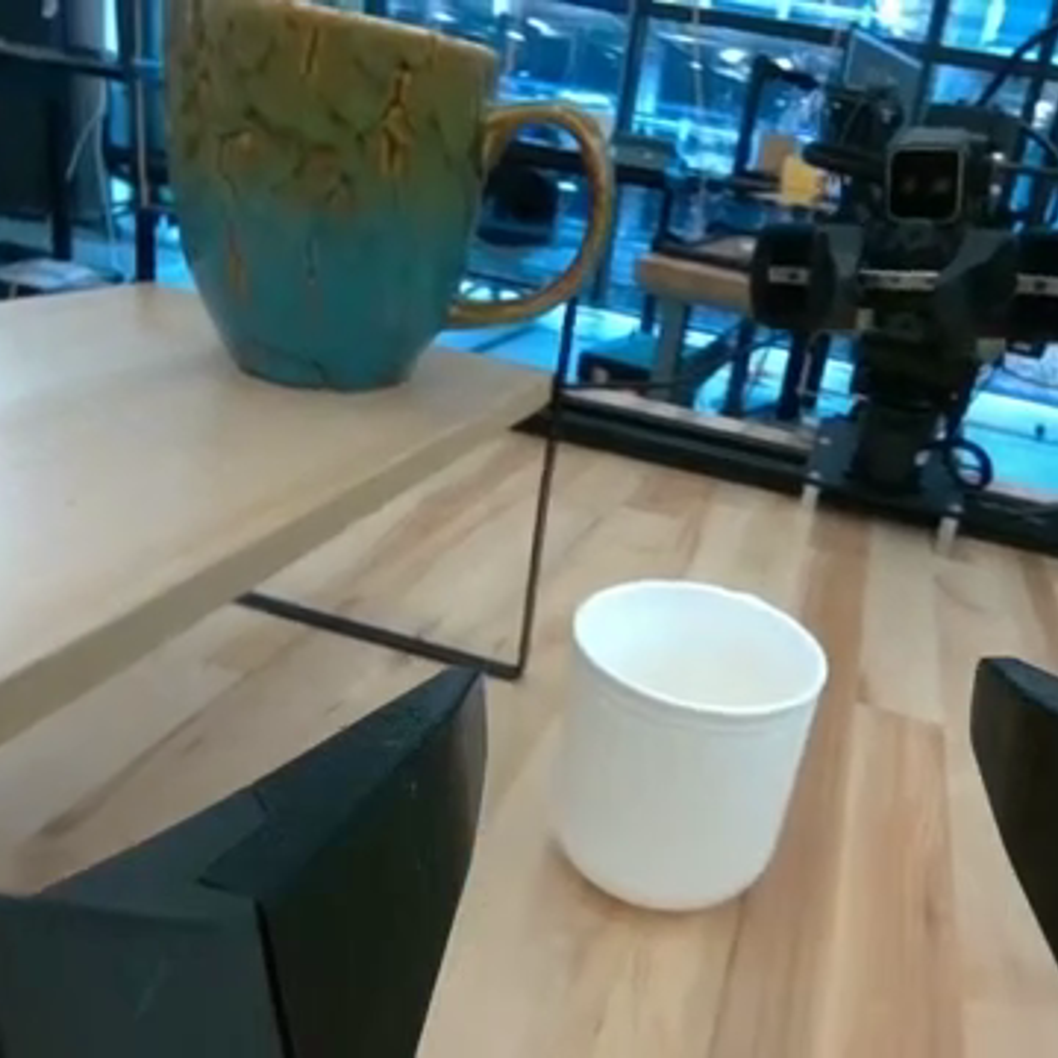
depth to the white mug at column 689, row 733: 29.0 centimetres.
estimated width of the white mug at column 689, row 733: 8.0 centimetres.
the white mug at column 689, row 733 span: 11.7 centimetres.
